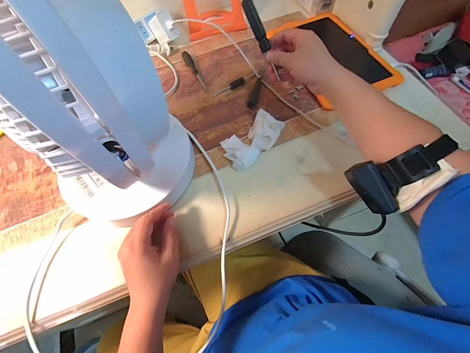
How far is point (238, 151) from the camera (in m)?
0.376
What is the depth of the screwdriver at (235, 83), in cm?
47.2
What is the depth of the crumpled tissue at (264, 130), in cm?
41.0
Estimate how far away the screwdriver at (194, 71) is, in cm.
49.0
